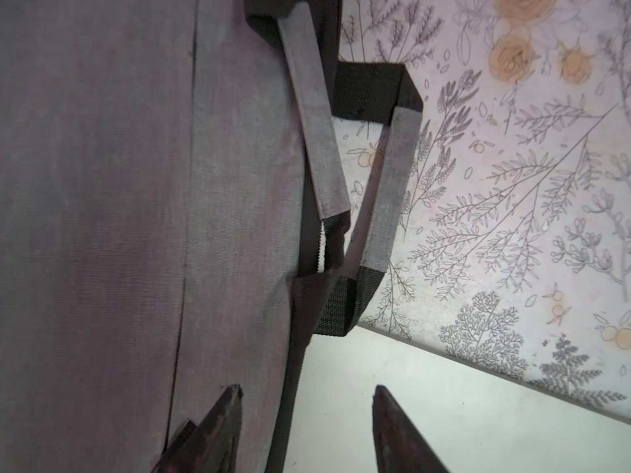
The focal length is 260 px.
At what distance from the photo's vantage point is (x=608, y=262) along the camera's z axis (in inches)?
6.87

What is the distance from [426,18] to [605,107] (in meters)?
0.13

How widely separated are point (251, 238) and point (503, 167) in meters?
0.17

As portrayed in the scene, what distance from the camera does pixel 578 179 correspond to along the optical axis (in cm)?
17.6

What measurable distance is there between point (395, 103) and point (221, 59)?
0.11 meters

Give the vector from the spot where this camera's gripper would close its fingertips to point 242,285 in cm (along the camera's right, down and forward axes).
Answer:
(-4.2, -2.5, 6.4)

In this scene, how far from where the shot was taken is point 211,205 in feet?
0.50

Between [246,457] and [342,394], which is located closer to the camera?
[246,457]

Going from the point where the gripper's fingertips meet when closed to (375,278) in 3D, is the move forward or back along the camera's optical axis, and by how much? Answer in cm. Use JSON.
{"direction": "forward", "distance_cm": 8.0}

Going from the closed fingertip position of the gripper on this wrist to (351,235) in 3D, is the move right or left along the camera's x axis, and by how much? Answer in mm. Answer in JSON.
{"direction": "right", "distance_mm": 26}

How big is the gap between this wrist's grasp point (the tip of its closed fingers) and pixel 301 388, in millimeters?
105

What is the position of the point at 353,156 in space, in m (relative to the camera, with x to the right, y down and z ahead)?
(0.026, -0.051, 0.184)

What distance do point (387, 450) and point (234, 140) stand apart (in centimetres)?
15.3

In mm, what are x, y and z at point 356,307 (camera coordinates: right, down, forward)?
(26, 44, 173)

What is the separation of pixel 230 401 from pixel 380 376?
133 mm

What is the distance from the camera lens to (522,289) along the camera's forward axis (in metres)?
0.18

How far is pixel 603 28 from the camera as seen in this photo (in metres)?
0.18

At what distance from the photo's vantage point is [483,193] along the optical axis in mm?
179

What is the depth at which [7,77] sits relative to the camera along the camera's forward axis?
0.516 feet

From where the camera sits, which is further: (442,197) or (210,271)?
(442,197)

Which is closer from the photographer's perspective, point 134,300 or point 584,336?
point 134,300

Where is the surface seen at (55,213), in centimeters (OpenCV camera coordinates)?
(-15.6, -1.3, 15.6)

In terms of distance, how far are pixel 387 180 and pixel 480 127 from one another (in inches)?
2.73

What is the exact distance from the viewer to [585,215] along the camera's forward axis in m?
0.18

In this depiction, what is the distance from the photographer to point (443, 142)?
0.18 m
